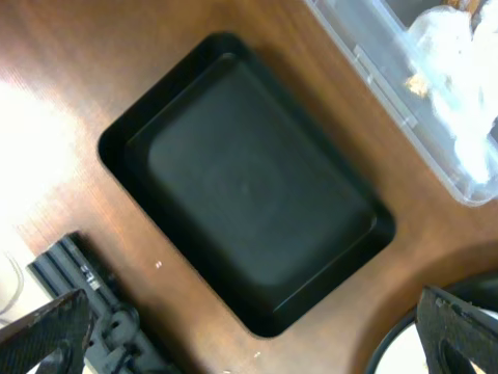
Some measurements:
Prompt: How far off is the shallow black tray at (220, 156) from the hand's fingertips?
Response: 11.3 in

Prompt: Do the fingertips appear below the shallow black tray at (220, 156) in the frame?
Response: yes

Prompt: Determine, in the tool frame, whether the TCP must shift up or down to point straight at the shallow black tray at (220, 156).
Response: down

